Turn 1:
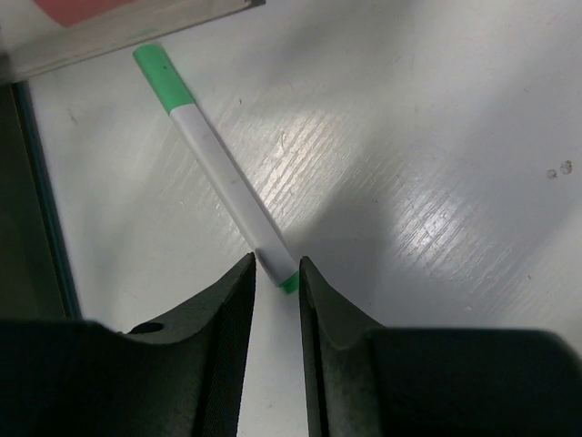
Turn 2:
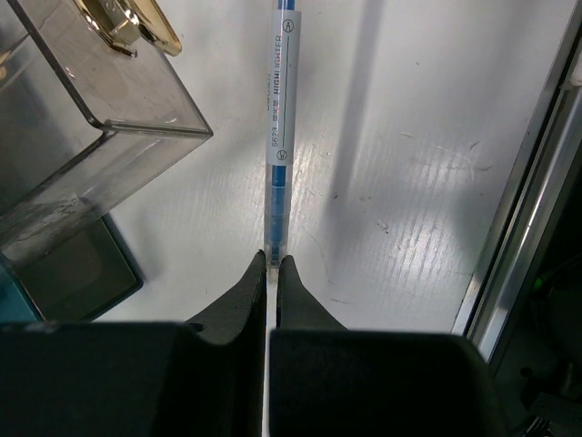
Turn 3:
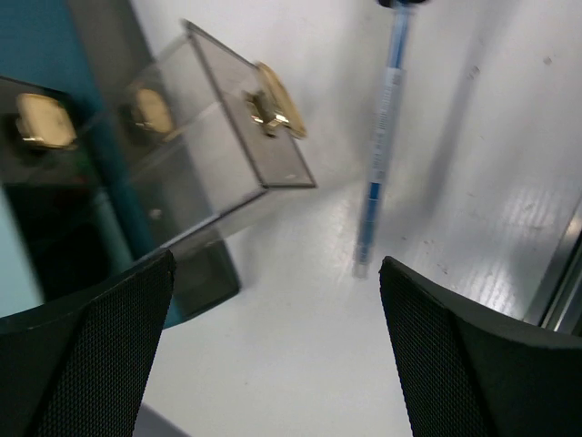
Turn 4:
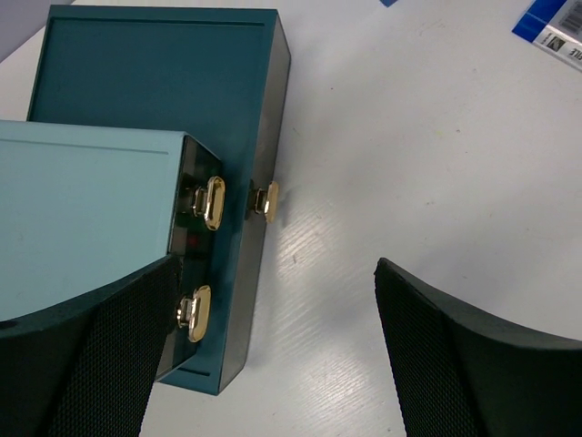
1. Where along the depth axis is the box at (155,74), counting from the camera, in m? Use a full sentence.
In this image, the depth of the box at (155,74) is roughly 0.323 metres.
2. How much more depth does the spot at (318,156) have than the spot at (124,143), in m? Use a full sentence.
The range offset of the spot at (318,156) beyond the spot at (124,143) is 0.134 metres.
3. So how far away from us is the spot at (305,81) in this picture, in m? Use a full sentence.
The range from the camera to the spot at (305,81) is 0.382 metres.
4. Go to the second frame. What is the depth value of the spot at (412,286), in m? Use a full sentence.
The spot at (412,286) lies at roughly 0.219 metres from the camera.
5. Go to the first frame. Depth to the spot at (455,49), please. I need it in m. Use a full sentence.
Measured from the camera, the spot at (455,49) is 0.129 metres away.
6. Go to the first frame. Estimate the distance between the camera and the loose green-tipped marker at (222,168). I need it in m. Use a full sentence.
The distance from the camera to the loose green-tipped marker at (222,168) is 0.159 metres.
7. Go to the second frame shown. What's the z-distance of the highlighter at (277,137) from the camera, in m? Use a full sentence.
The highlighter at (277,137) lies at roughly 0.119 metres from the camera.
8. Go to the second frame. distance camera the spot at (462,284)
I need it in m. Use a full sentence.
Seen from the camera, the spot at (462,284) lies at a depth of 0.213 metres.
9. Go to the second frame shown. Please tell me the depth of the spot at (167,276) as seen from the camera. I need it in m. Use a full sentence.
Measured from the camera, the spot at (167,276) is 0.251 metres away.
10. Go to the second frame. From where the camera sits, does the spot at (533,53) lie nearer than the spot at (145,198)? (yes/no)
Yes
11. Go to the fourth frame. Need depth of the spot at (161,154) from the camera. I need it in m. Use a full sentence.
Along the camera's viewing axis, the spot at (161,154) is 0.235 metres out.
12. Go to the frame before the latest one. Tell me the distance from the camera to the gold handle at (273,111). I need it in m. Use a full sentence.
From where the picture was taken, the gold handle at (273,111) is about 0.166 metres away.
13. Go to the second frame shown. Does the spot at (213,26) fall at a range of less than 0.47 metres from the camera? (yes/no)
Yes
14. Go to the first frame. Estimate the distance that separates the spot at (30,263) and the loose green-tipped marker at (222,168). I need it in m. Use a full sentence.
Measured in 3D, the distance from the spot at (30,263) to the loose green-tipped marker at (222,168) is 0.108 metres.
